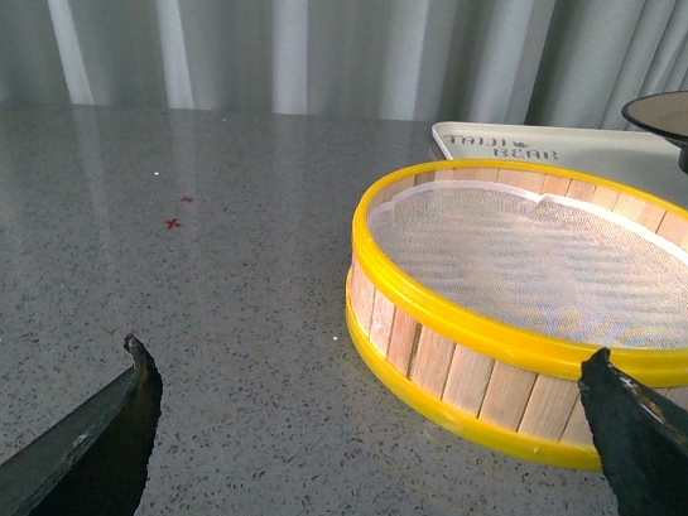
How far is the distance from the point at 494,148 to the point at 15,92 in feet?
2.18

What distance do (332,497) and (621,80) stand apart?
0.70 metres

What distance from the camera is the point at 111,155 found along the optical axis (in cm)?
53.8

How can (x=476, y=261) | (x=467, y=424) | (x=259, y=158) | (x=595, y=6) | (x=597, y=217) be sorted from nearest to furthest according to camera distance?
(x=467, y=424)
(x=476, y=261)
(x=597, y=217)
(x=259, y=158)
(x=595, y=6)

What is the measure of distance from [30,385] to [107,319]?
2.32 inches

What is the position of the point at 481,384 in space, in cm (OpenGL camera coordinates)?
(6.0, -5.5, -22.2)

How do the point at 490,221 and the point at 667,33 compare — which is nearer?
the point at 490,221

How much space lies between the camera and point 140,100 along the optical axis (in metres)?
0.71

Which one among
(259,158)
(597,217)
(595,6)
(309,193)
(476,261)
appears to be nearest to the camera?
(476,261)

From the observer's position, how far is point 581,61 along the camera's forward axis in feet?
2.24

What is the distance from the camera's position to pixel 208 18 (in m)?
0.64

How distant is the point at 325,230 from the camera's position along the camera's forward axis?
417 mm

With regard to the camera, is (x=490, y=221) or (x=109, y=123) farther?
(x=109, y=123)

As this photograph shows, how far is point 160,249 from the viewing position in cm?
37.2

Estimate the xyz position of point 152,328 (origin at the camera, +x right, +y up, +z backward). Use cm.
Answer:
(-11.3, -4.2, -29.0)

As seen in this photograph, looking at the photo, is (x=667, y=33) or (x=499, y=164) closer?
(x=499, y=164)

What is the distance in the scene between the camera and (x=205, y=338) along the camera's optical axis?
0.29 metres

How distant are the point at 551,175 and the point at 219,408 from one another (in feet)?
0.93

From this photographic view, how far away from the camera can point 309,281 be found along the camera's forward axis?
34.7 centimetres

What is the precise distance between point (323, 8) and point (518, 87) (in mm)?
275

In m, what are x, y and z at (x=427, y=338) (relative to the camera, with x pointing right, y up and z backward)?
(0.038, -0.037, -0.230)

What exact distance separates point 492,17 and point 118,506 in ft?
2.32

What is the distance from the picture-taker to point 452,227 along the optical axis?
14.31 inches
